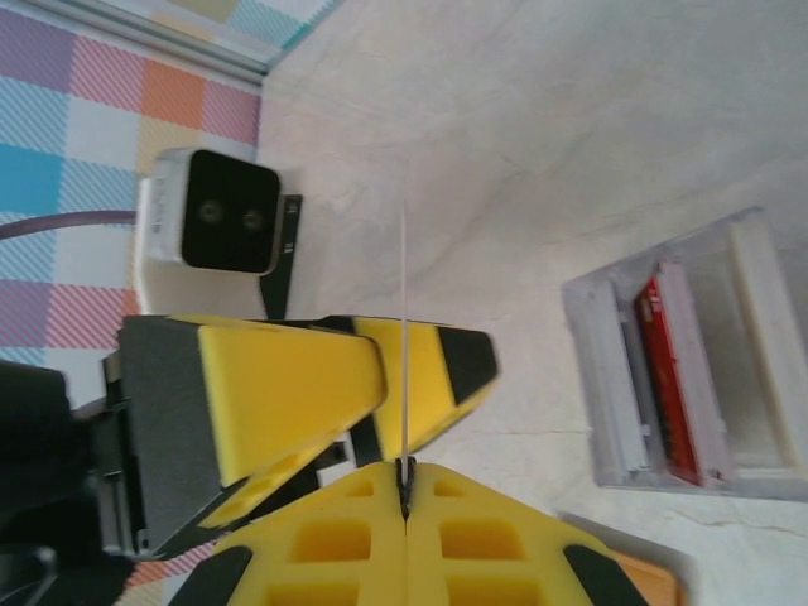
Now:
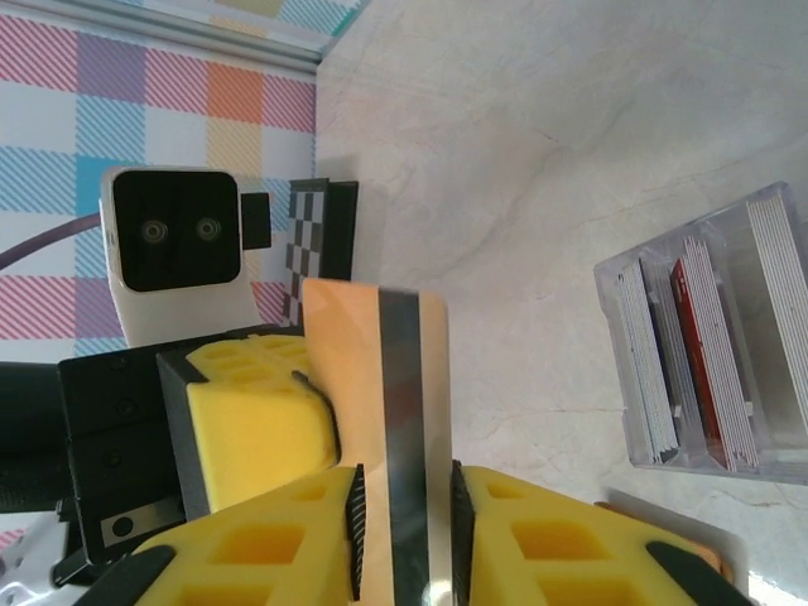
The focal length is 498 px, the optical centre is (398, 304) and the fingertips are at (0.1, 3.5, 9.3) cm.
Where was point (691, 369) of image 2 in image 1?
[654, 388]
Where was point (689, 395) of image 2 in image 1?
[654, 414]
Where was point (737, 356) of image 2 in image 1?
[709, 374]
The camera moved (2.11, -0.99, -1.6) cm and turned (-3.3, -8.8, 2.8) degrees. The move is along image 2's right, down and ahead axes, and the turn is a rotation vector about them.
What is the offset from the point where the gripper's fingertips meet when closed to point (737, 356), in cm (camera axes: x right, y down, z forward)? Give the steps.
Same point in image 1: (709, 374)
Lens distortion: small
Corrected for the turn = (709, 374) rotated by (3.3, 8.8, -2.8) degrees = (828, 333)
Parallax in x = 828 - 737 = 91 px
Pixels from centre = 828 - 398 = 430 px
Depth = (focal length * move right - pixels from centre * move ahead) / parallax = (498 * 2.11 - 430 * (-1.6)) / 91 = (1050.78 - (-688)) / 91 = 1738.78 / 91 = 19.1 cm
Right of the camera ~ 13.2 cm
Down from the camera ~ 2.0 cm
Offset = (right, down, depth) - fingertips = (13.2, 2.0, 19.1) - (0.1, 3.5, 9.3) = (13.1, -1.5, 9.8) cm
Would closing now pinch that exact spot? no
